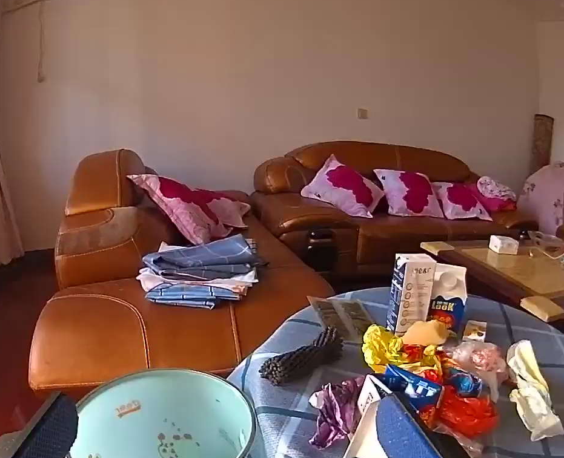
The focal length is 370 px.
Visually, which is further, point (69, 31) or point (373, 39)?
point (373, 39)

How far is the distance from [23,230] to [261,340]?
7.834 ft

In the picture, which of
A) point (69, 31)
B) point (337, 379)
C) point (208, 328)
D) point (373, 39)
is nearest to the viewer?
point (337, 379)

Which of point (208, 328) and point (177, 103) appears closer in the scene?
point (208, 328)

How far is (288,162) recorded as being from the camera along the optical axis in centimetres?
271.7

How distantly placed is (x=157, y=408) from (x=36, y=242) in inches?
103.90

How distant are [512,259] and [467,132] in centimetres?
228.5

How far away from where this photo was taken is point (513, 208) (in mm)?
2807

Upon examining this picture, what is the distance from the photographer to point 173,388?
45.0 centimetres

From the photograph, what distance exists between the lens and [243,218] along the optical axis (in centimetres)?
230.1

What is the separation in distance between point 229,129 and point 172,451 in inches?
101.37

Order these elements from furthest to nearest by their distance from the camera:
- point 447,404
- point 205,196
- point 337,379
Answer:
point 205,196 → point 337,379 → point 447,404

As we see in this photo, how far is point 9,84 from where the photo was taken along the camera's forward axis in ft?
7.01

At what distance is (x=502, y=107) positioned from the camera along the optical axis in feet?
11.45

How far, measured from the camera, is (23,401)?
3.473 ft

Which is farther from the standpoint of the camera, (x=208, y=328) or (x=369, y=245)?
(x=369, y=245)

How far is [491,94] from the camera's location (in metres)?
3.42

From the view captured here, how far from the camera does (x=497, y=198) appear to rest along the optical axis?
2762mm

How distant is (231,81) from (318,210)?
129.6 centimetres

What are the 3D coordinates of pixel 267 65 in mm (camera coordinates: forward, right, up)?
(2762, -75, 1297)

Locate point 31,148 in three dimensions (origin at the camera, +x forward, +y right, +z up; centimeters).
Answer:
(230.9, -182.5, 68.8)

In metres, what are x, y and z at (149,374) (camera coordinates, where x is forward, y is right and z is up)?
(0.439, -0.171, -0.187)

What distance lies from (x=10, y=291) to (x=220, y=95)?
6.824 ft
